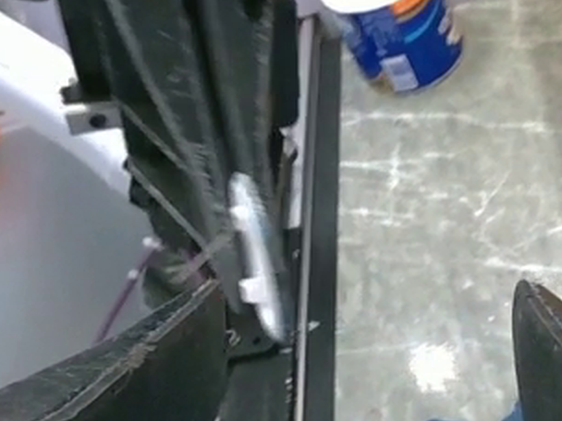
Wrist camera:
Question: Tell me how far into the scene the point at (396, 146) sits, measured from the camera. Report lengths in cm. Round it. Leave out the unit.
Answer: 63

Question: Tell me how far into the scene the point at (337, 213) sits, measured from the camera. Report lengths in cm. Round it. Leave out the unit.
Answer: 62

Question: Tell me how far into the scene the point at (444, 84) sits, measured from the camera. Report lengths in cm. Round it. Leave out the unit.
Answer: 65

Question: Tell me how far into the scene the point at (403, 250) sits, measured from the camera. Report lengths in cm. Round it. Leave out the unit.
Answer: 57

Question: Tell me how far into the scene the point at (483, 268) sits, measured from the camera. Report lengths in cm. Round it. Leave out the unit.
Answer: 52

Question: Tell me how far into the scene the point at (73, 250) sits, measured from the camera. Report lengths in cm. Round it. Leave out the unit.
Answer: 73

